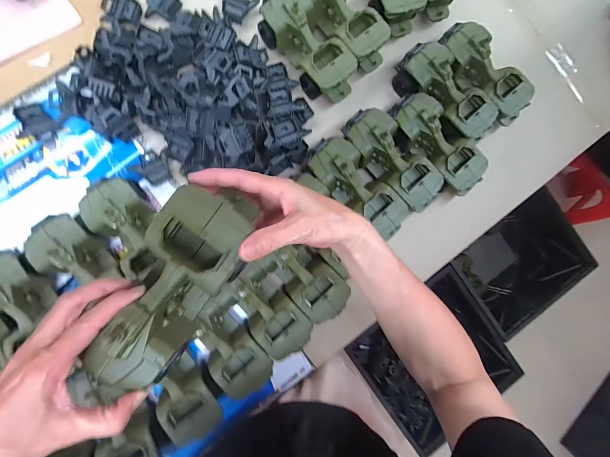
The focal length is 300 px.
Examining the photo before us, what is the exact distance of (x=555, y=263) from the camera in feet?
3.494

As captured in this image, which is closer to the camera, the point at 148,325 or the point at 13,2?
the point at 148,325

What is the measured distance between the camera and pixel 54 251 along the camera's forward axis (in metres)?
0.403

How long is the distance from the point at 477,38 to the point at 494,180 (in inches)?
10.19

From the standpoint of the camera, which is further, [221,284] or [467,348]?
[467,348]

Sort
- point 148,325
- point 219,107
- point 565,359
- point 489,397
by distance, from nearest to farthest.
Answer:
point 148,325 < point 489,397 < point 219,107 < point 565,359

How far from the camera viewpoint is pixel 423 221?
0.738 meters

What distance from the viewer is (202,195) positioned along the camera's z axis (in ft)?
0.809

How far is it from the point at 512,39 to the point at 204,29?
0.570 metres

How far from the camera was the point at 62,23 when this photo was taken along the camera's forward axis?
0.488 metres

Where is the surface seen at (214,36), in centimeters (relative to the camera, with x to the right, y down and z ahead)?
(-14.9, -31.8, 49.7)

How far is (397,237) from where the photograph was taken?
2.587ft

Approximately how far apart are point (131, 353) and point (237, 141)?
1.073 ft

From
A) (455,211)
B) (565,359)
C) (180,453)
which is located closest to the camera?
(180,453)

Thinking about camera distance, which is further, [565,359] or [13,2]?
[565,359]

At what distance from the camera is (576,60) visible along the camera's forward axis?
2.043ft

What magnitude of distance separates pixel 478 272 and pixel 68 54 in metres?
1.378

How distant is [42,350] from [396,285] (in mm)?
288

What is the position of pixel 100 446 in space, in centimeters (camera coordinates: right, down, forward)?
(-28.7, 30.6, 42.1)

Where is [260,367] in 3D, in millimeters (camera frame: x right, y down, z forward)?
(-67, 208, 449)

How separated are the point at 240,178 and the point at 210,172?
1.00 inches

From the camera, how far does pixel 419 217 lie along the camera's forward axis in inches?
29.39

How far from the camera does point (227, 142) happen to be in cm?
46.2
